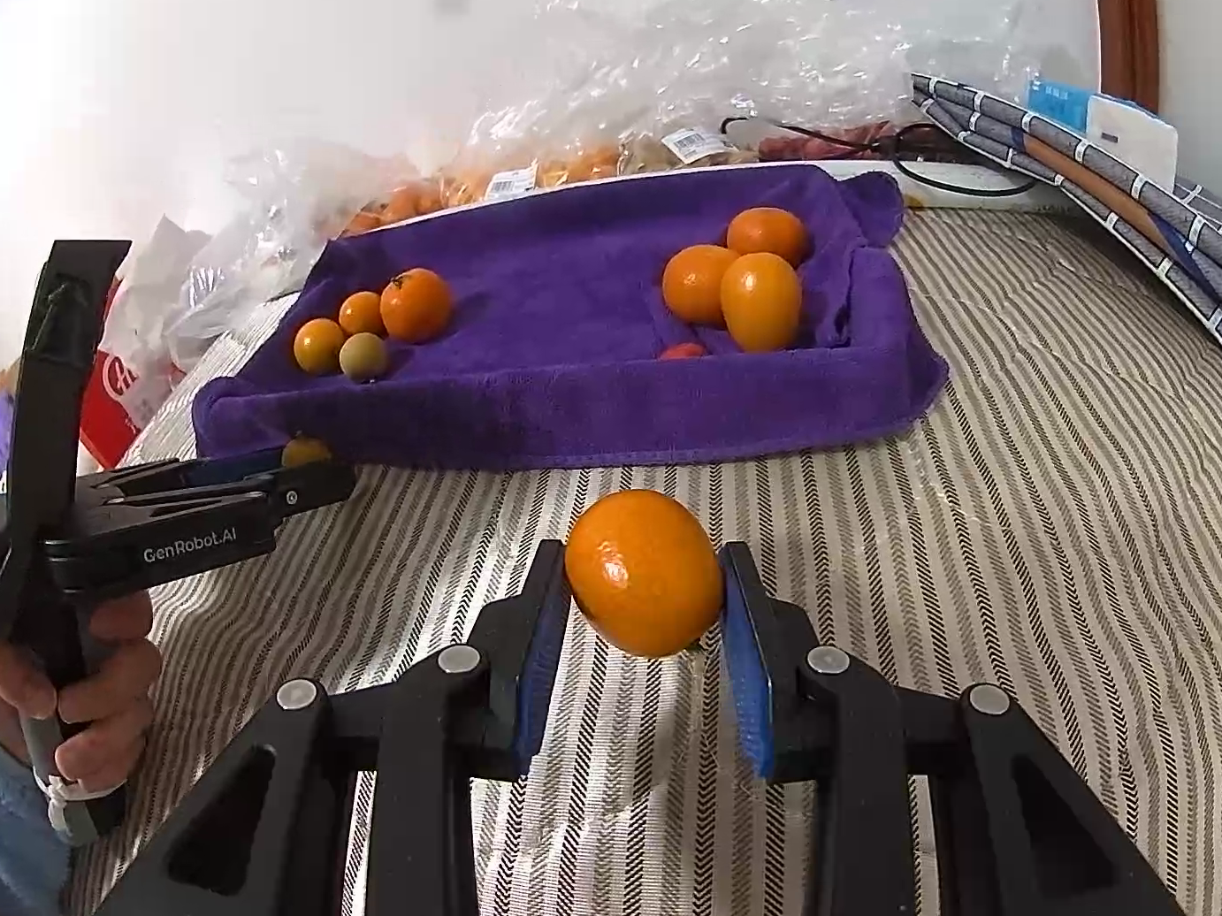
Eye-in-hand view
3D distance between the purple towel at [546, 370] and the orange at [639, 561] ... 99mm
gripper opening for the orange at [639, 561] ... 29mm
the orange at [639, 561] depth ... 100mm
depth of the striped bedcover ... 129mm
